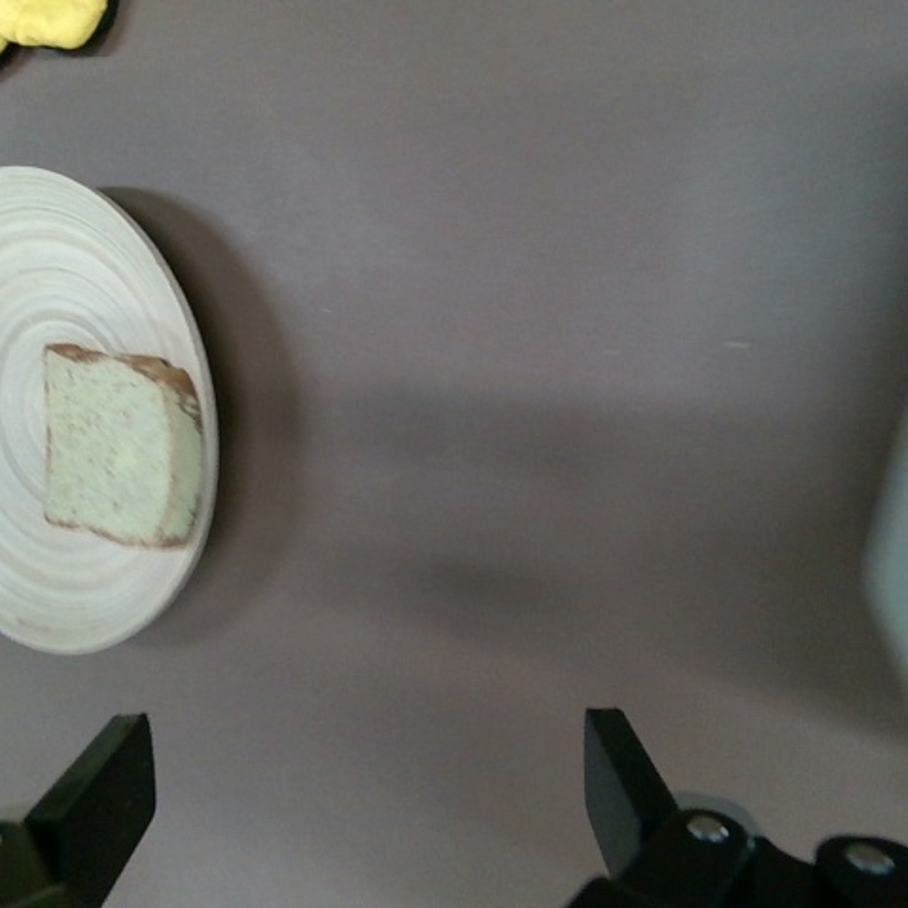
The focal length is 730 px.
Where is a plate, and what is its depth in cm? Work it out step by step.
Position in the image: (23, 260)
Edge pixels: (2, 169), (89, 650)
Apparent size = √((89 − 2)² + (650 − 169)²) = 489 px
True size ≈ 29.4 cm
Distance from the camera = focal length × true size / apparent size = 730 × 29.4 / 489 = 43.9 cm
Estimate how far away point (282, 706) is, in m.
0.450
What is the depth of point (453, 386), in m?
0.375
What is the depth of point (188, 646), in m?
0.477
